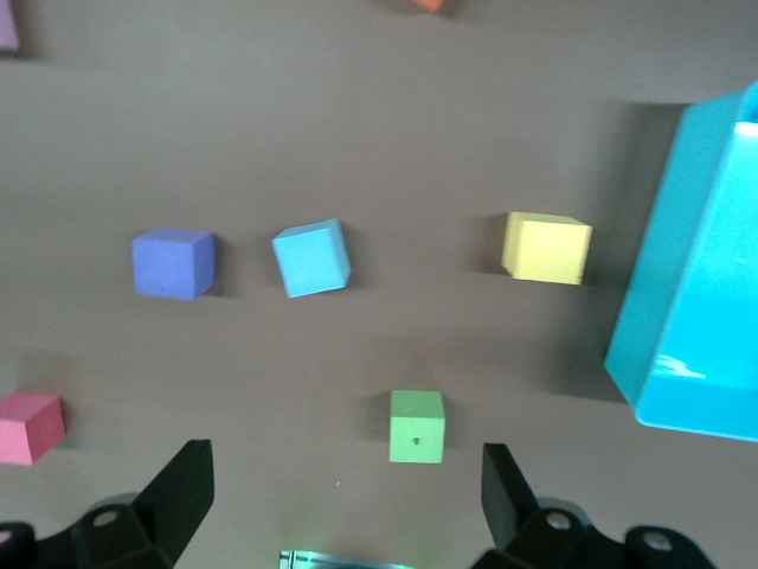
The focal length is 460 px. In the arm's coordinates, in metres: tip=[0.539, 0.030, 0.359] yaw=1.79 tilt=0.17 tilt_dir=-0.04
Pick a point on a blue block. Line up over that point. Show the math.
Blue block: pixel (174, 260)
Where the gripper would land: (382, 250)
Offset right in the picture ≈ -0.209 m
Offset up in the picture ≈ 0.004 m
Picture right, in the arm's axes = (cos(yaw), sin(yaw)) = (cos(1.79), sin(1.79)) = (-0.217, 0.976)
Picture up, in the arm's axes = (-sin(yaw), cos(yaw)) = (-0.976, -0.217)
Move = offset right * picture right + offset up * picture up = -0.209 * (-0.217, 0.976) + 0.004 * (-0.976, -0.217) = (0.041, -0.205) m
New position = tip + move = (0.539, 0.030) + (0.041, -0.205) = (0.580, -0.175) m
Length of the move = sqrt(0.041^2 + (-0.205)^2) = 0.209 m
Lined up to begin with (within 0.02 m)? 0.209 >= 0.02, so no
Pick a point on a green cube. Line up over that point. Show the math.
Green cube: pixel (417, 421)
Where the gripper would land: (382, 250)
Offset right in the picture ≈ 0.038 m
Offset up in the picture ≈ -0.184 m
Picture right, in the arm's axes = (cos(yaw), sin(yaw)) = (cos(1.79), sin(1.79)) = (-0.217, 0.976)
Picture up, in the arm's axes = (-sin(yaw), cos(yaw)) = (-0.976, -0.217)
Move = offset right * picture right + offset up * picture up = 0.038 * (-0.217, 0.976) + (-0.184) * (-0.976, -0.217) = (0.171, 0.077) m
New position = tip + move = (0.539, 0.030) + (0.171, 0.077) = (0.710, 0.107) m
Length of the move = sqrt(0.171^2 + 0.077^2) = 0.188 m
Lined up to begin with (within 0.02 m)? 0.188 >= 0.02, so no
